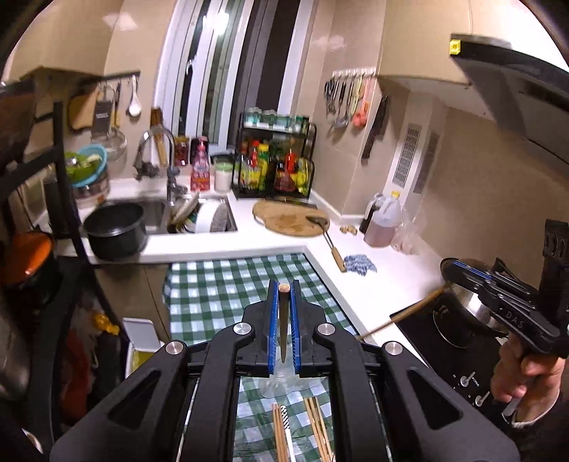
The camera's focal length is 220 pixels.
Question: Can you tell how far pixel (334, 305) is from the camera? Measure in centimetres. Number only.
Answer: 63.6

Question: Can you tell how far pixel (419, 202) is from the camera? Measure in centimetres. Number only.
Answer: 90.5

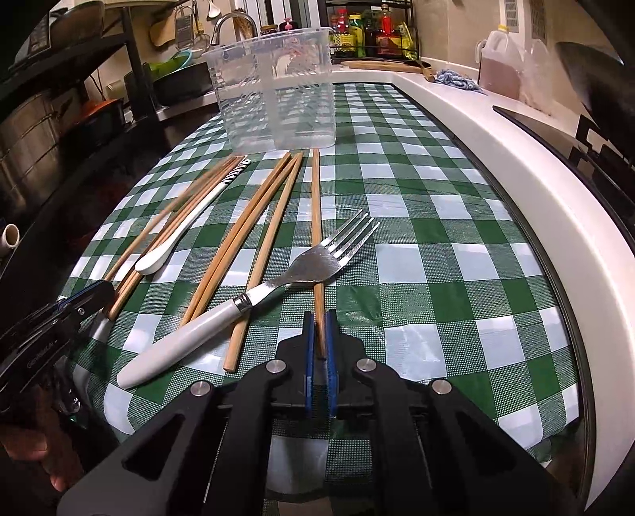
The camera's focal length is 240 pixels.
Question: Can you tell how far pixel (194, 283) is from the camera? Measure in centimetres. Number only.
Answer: 15.5

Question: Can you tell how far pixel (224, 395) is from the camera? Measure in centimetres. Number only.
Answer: 6.9

